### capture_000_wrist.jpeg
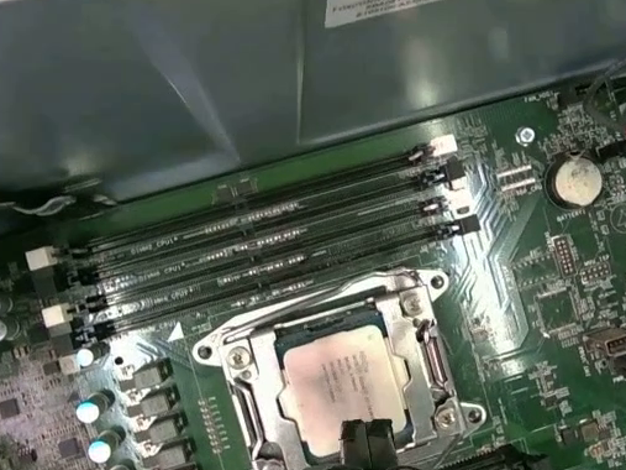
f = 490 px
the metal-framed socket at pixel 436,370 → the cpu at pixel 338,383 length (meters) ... 0.039
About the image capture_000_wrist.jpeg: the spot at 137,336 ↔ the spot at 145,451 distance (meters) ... 0.045
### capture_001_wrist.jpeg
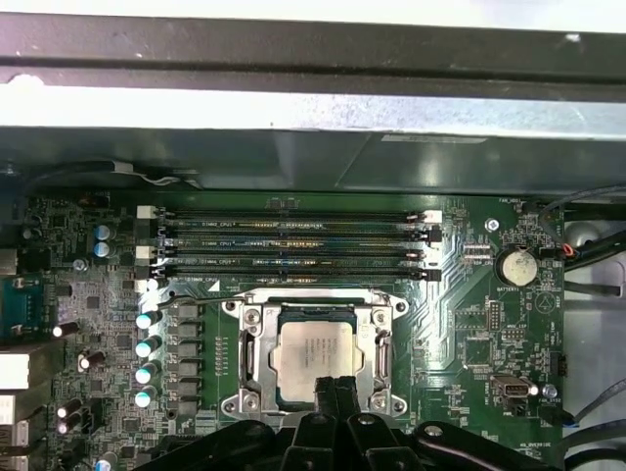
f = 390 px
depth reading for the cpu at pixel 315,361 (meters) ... 0.210
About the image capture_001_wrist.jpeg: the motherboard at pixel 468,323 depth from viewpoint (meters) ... 0.222
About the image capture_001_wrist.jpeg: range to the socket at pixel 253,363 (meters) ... 0.210
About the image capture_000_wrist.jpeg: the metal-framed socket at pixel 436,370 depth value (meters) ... 0.188
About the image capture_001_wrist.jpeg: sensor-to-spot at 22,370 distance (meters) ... 0.183
